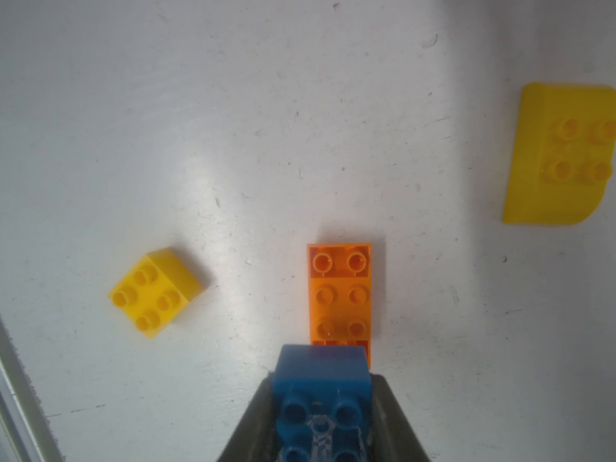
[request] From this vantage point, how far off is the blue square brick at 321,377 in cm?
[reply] The blue square brick at 321,377 sits about 8.0 cm away.
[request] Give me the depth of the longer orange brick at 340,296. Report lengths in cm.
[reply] 12.7 cm from the camera.
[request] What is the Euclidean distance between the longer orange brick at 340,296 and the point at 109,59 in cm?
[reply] Somewhere around 16.4 cm.
